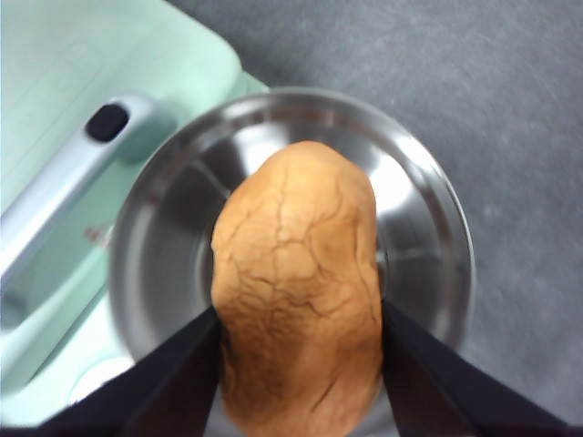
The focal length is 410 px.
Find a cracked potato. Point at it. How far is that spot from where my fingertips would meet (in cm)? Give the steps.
Where the fingertips would meet: pixel (302, 315), depth ≈ 12.3 cm
Cracked potato: pixel (298, 289), depth ≈ 10.3 cm
Forward = object depth − fingertip depth = 10.3 − 12.3 = -2.0 cm
Right of the fingertips ≈ -0.1 cm
Down from the fingertips ≈ -1.1 cm
Total distance = √(forward² + right² + down²) = √((-2.0)² + (-0.1)² + (-1.1)²) = 2.3 cm
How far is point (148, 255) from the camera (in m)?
0.182
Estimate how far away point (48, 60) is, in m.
0.248
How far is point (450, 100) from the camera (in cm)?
34.3
